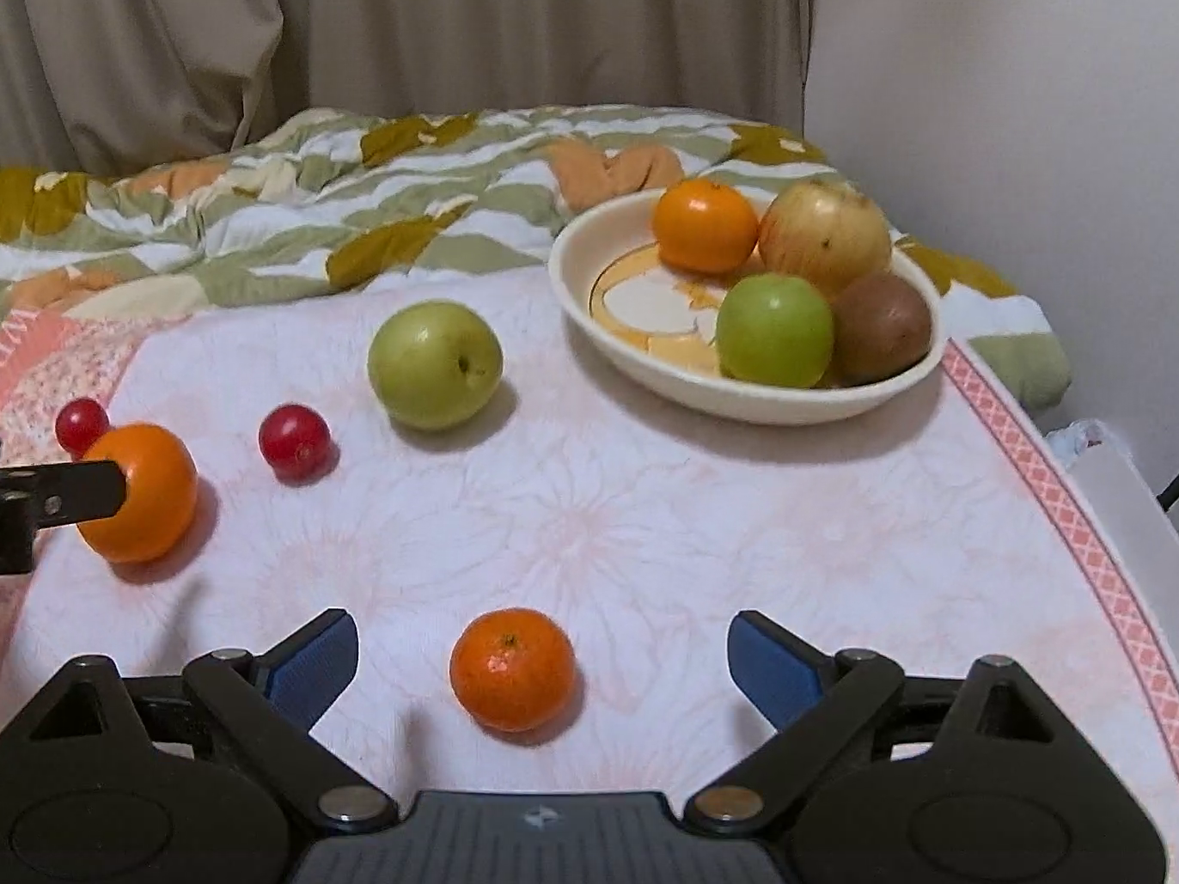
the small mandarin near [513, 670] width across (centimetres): 3.6
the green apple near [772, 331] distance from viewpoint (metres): 0.244
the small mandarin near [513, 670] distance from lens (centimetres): 16.8
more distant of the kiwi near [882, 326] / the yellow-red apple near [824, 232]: yellow-red apple
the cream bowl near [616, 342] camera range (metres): 0.250
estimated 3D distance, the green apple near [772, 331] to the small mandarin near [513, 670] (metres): 0.168
